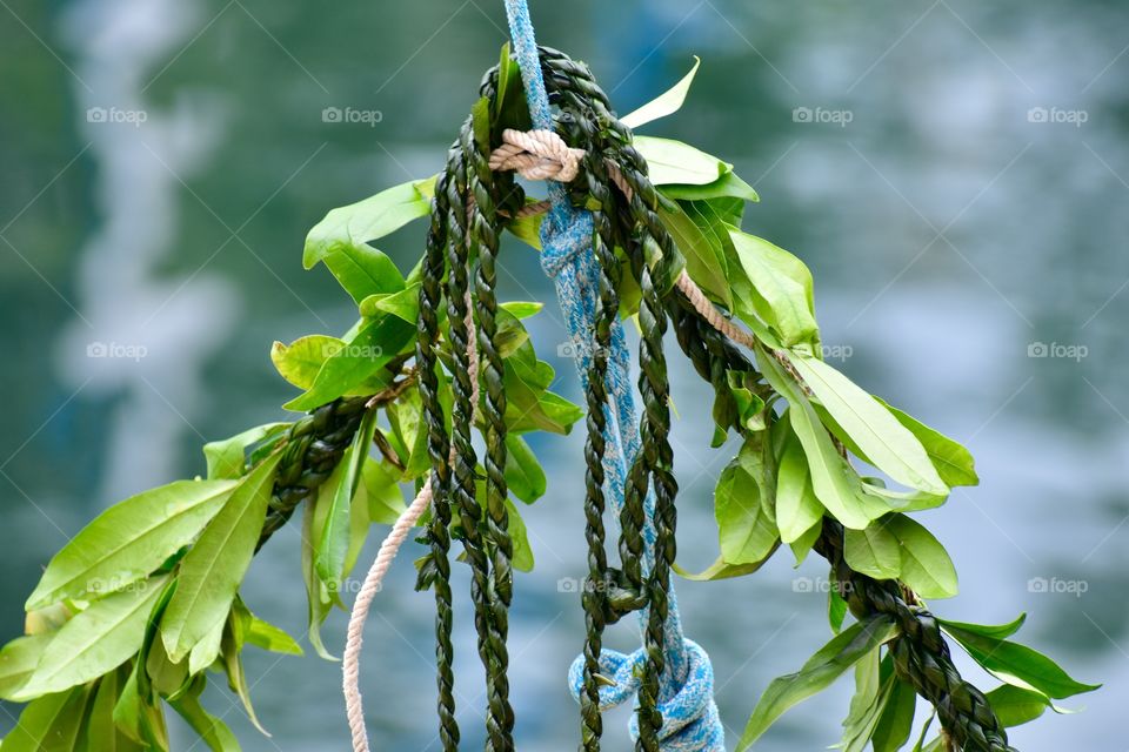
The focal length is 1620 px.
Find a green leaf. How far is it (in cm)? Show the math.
Position in the image: (218, 564)
Opposite edges: (171, 656), (276, 454)
Size in pixels = sqrt((276 - 171)^2 + (656 - 454)^2) = 228 px
Real size ≈ 10.1 cm
Distance from the camera = focal length * real size / size in pixels = 1620 * 10.1 / 228 = 71.8 cm
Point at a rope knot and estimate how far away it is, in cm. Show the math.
Position in the image: (538, 155)
Opposite edges: (494, 149), (579, 162)
Size in pixels = sqrt((579 - 494)^2 + (162 - 149)^2) = 86 px
Real size ≈ 3.3 cm
Distance from the camera = focal length * real size / size in pixels = 1620 * 3.3 / 86 = 62.2 cm
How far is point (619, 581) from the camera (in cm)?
60.7
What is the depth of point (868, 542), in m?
0.649
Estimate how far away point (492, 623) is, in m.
0.601
